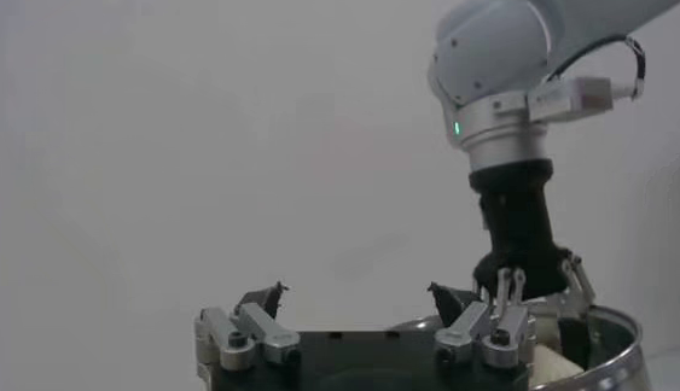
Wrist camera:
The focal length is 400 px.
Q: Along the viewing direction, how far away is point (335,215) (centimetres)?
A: 69.6
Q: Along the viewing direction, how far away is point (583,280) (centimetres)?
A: 32.7
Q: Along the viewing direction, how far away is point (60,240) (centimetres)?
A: 59.8
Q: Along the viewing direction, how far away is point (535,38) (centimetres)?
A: 31.7
